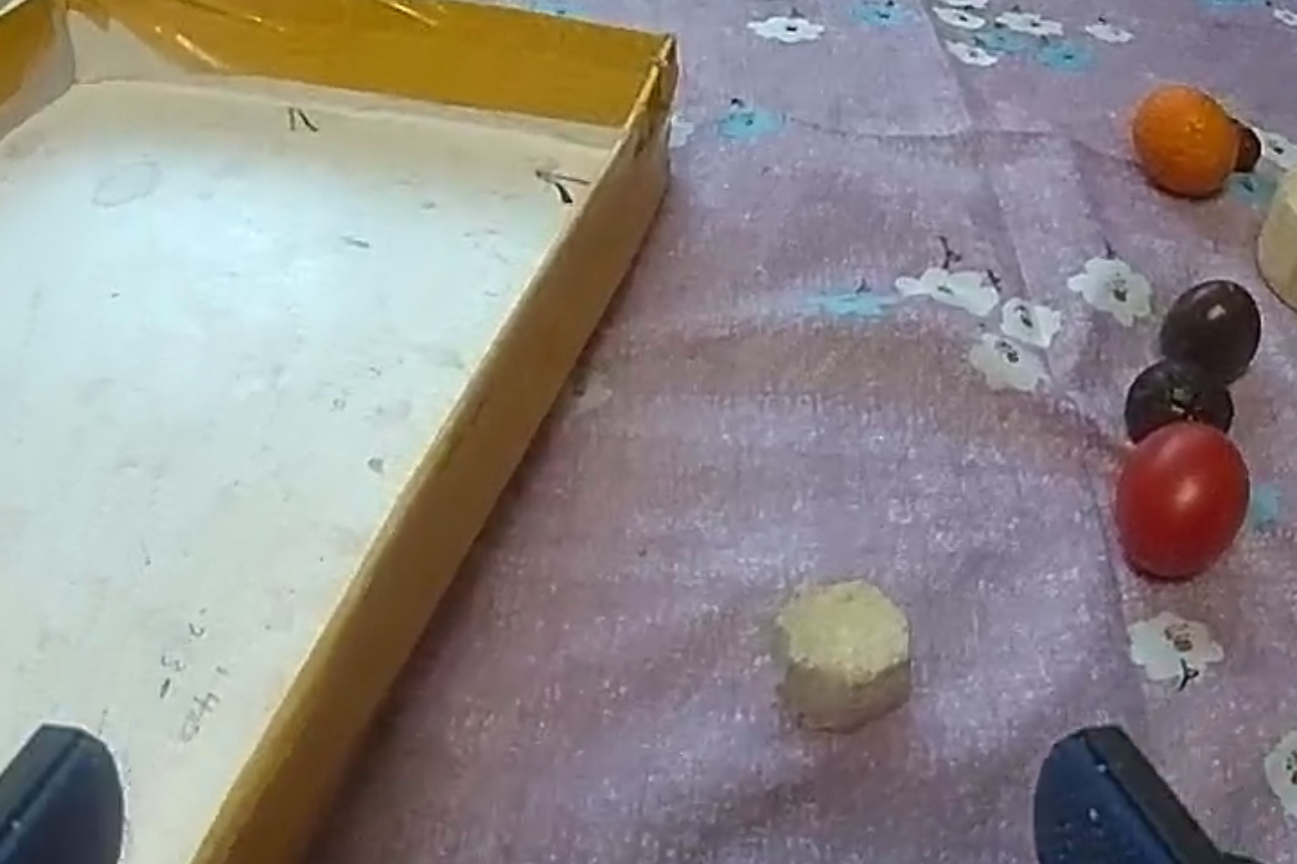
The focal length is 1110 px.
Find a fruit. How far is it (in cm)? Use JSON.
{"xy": [845, 649], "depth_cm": 18.3}
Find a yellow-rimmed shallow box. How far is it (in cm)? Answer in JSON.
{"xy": [302, 22], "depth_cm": 33.1}
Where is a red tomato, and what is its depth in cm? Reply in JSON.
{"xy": [1181, 500], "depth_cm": 19.5}
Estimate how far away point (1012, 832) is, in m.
0.171
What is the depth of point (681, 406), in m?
0.249
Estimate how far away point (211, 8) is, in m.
0.337
